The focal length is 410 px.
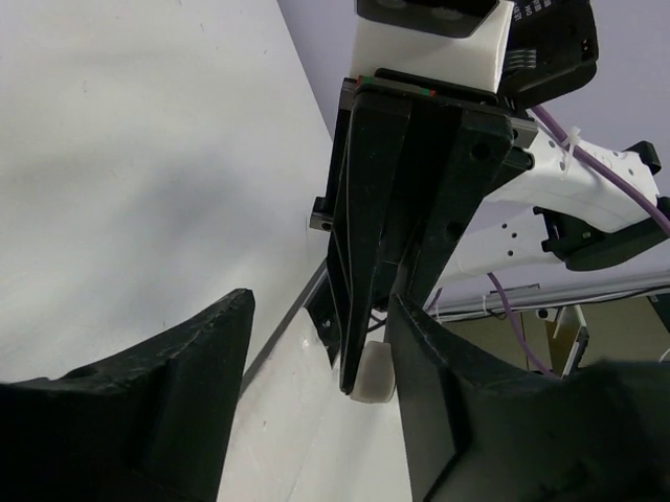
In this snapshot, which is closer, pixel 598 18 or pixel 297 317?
pixel 297 317

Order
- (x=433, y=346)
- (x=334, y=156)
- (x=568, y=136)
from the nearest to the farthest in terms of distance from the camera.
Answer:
(x=433, y=346) < (x=334, y=156) < (x=568, y=136)

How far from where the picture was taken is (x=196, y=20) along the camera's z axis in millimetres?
510

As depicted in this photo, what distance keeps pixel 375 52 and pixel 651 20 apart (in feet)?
2.296

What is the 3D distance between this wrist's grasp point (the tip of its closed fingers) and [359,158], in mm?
57

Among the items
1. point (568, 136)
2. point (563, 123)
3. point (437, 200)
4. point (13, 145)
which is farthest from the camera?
point (563, 123)

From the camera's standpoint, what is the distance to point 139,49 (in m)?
0.417

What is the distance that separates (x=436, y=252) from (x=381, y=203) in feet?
0.101

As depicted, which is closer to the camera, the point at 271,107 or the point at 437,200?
the point at 437,200

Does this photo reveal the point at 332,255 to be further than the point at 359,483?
No

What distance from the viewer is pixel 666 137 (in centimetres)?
67.3

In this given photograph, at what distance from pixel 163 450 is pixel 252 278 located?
435 mm

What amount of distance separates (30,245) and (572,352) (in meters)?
0.935

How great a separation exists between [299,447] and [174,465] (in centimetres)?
47.8

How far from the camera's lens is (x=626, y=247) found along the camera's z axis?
0.401 metres

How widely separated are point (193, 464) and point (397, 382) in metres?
0.063

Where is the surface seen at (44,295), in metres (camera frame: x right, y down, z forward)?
(-0.207, 0.029, 0.290)

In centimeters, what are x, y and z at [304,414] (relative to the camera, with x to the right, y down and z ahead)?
(-4.1, 21.0, 53.9)

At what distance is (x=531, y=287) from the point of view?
86.9cm

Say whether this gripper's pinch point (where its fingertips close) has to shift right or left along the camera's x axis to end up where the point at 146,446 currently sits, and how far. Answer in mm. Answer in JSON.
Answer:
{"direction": "left", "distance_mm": 26}

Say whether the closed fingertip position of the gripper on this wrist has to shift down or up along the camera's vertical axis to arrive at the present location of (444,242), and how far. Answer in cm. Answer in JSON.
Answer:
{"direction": "up", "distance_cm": 2.2}

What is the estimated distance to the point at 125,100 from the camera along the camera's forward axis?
1.271 feet

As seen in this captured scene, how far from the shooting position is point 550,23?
0.637ft

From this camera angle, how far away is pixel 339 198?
0.631 feet

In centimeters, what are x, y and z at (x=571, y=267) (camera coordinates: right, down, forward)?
(26.1, 1.4, 45.1)

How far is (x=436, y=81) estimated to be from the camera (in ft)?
0.522

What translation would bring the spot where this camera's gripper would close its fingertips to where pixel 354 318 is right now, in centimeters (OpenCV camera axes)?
(1.4, 1.0, 2.6)
